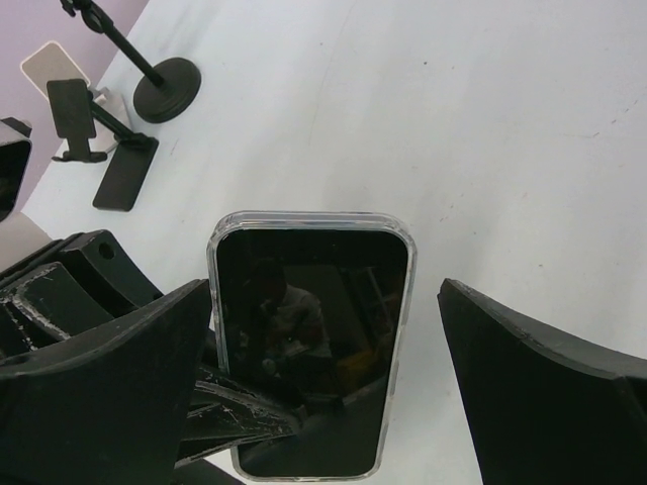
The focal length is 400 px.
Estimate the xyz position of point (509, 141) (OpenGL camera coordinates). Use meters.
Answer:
(0.178, 0.101, -0.386)

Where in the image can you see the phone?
(324, 345)

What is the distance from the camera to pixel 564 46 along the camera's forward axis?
1.326 ft

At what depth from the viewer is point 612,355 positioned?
0.08 m

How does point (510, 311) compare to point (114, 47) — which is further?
point (114, 47)

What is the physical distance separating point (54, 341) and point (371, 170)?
1.115 ft

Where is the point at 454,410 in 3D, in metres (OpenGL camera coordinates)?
(0.101, -0.133, -0.316)

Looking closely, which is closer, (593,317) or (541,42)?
(593,317)

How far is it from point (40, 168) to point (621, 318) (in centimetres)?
83.8

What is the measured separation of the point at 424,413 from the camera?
322mm

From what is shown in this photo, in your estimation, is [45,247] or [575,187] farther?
[575,187]

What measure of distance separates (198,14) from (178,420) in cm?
71.4

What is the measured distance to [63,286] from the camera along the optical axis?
154 millimetres

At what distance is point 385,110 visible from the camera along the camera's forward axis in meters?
0.45

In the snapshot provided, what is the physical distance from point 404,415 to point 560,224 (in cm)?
21.2

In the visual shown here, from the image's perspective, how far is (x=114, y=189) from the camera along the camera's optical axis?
0.55 m

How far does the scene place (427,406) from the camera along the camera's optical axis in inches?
12.72

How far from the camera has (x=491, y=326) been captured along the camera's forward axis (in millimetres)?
105
